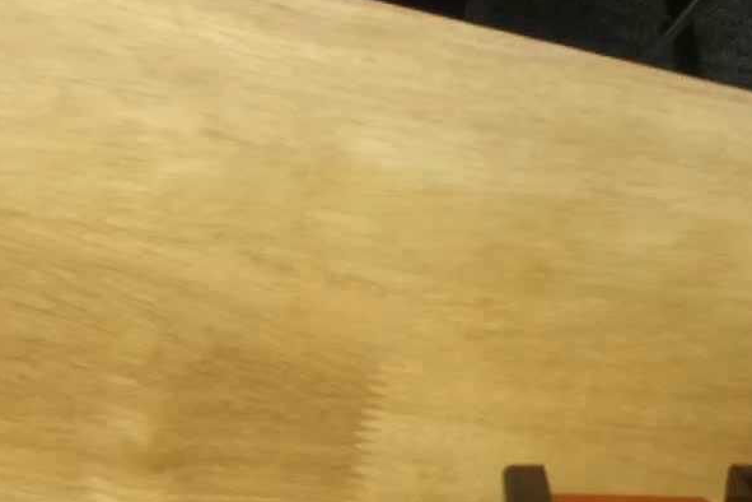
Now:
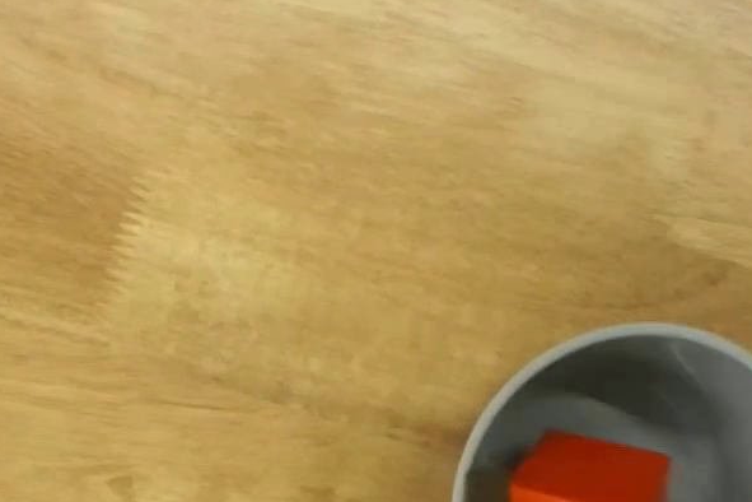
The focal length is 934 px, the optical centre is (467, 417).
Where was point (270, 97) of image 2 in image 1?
[492, 281]
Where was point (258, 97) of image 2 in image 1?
[481, 283]
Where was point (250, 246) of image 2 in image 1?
[487, 426]
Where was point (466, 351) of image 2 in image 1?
hidden
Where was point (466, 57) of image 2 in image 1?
[669, 222]
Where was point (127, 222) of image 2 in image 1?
[367, 419]
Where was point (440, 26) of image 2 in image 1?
[643, 195]
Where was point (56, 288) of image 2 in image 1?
[305, 492]
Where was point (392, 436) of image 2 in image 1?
out of view
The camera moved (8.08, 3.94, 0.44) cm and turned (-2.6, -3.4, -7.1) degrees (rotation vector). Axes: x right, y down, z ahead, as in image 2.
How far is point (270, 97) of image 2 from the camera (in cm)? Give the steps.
Match in image 1: (492, 281)
Lens distortion: small
With the camera's turn undone = (492, 281) rotated by (2.6, 3.4, 7.1) degrees = (567, 245)
Disparity in x = 567 - 270 = 297 px
Pixels from centre = 567 - 467 = 100 px
Depth = (focal length * move right - pixels from centre * move ahead) / disparity = (934 * 8.08 - 100 * 0.44) / 297 = (7546.72 - 44) / 297 = 7502.72 / 297 = 25.3 cm
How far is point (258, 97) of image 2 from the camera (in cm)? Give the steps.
Match in image 1: (481, 283)
Lens distortion: small
With the camera's turn undone = (481, 283) rotated by (2.6, 3.4, 7.1) degrees = (556, 245)
Disparity in x = 556 - 258 = 298 px
Pixels from centre = 556 - 467 = 89 px
Depth = (focal length * move right - pixels from centre * move ahead) / disparity = (934 * 8.08 - 89 * 0.44) / 298 = (7546.72 - 39.16) / 298 = 7507.56 / 298 = 25.2 cm
